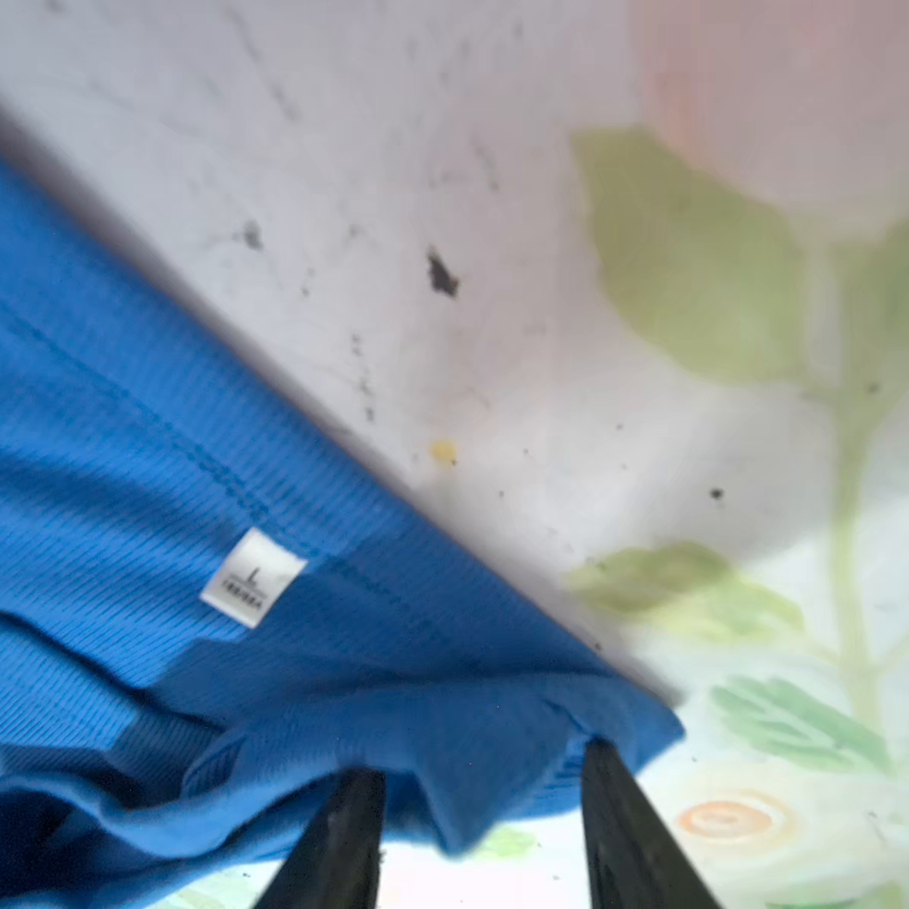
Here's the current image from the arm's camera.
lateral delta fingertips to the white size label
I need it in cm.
4.5 cm to the left
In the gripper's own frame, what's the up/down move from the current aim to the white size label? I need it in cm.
2.6 cm up
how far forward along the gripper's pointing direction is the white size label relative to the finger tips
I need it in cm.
2.0 cm
